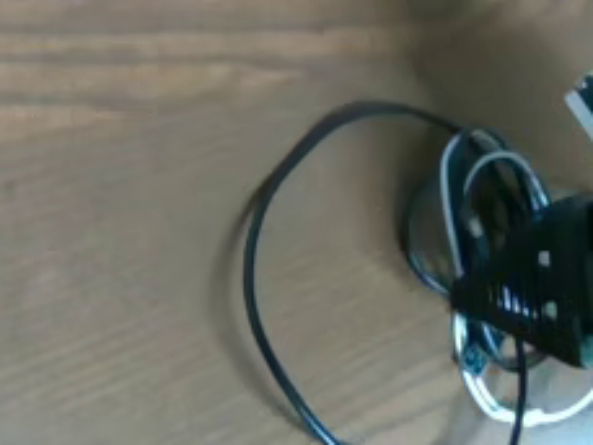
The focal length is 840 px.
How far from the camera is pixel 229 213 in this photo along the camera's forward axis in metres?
0.369

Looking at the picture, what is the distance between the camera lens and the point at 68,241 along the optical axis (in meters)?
0.322

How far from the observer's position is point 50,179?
324 mm

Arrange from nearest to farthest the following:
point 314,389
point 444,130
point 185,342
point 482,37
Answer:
1. point 185,342
2. point 314,389
3. point 444,130
4. point 482,37

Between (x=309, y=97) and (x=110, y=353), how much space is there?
0.542 feet

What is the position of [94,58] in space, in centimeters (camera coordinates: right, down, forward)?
(-8.3, -6.8, 35.0)

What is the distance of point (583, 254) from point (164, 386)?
6.91 inches

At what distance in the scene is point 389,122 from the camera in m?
0.446

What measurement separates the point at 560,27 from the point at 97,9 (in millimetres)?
348

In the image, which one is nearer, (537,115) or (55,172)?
(55,172)

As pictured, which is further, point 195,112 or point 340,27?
point 340,27

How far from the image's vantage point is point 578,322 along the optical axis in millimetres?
346

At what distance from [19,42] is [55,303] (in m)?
0.104

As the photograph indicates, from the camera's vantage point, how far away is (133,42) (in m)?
0.363

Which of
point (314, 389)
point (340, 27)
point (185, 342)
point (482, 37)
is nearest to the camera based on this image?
point (185, 342)

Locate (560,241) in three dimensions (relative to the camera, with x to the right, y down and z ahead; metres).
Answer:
(0.110, 0.008, 0.345)

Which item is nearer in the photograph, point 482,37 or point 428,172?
point 428,172

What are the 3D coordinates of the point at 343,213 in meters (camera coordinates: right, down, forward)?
(0.023, -0.005, 0.410)

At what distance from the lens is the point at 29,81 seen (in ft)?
1.081

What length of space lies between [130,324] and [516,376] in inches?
8.91

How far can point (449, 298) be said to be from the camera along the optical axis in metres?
0.405

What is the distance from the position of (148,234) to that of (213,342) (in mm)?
52

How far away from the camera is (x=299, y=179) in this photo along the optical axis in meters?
0.398
